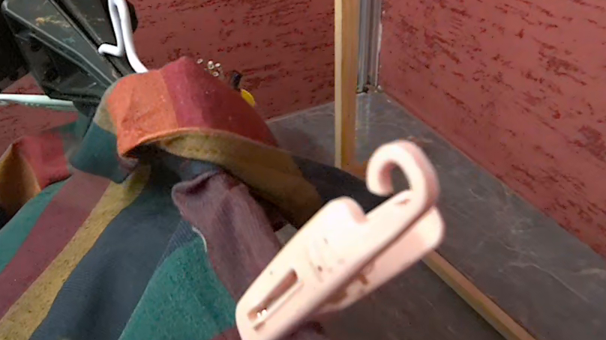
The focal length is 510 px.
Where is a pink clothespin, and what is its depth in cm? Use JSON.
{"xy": [344, 258], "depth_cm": 10.4}
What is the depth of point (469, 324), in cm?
49.7
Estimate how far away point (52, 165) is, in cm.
36.1
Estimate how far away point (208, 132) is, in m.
0.146
